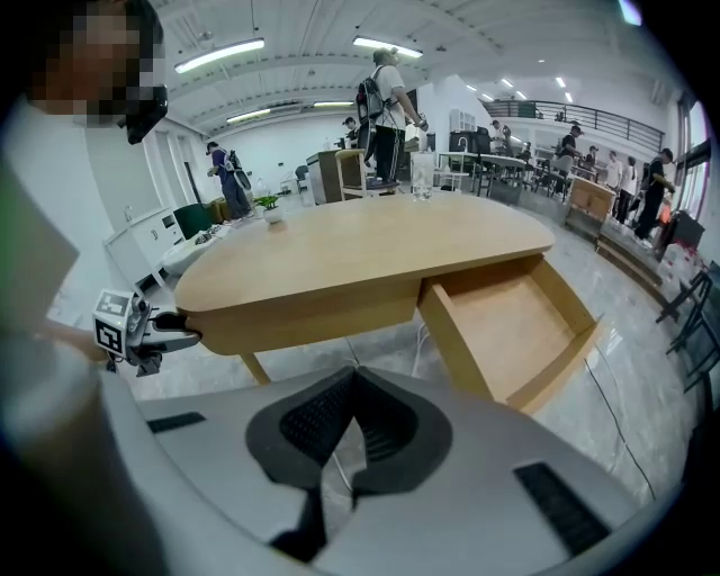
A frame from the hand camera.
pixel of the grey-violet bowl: Can't see any grey-violet bowl
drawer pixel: (506, 326)
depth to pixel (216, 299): 8.1 inches
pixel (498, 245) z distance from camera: 9.8 inches
